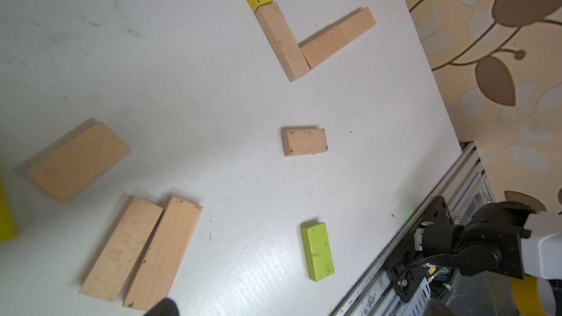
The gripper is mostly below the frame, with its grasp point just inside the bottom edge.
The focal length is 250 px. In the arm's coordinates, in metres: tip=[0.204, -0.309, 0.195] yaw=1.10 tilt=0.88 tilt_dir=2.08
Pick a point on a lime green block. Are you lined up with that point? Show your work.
Lime green block: pixel (316, 241)
Where the gripper would land if it went straight down: (199, 264)
Gap right in the image ≈ 0.126 m
Gap up in the image ≈ 0.018 m
Image right, in the arm's axes = (cos(yaw), sin(yaw)) = (cos(1.10), sin(1.10)) = (0.454, 0.891)
Image up, in the arm's axes = (-sin(yaw), cos(yaw)) = (-0.891, 0.454)
Move = gap right × image right + gap up × image up = 0.126 × (0.454, 0.891) + 0.018 × (-0.891, 0.454) = (0.041, 0.120) m
New position = tip + move = (0.204, -0.309) + (0.041, 0.120) = (0.245, -0.189) m
Length of the move = √(0.041² + 0.120²) = 0.127 m
Lined up (within 0.02 m)? 0.127 ≥ 0.02, so no
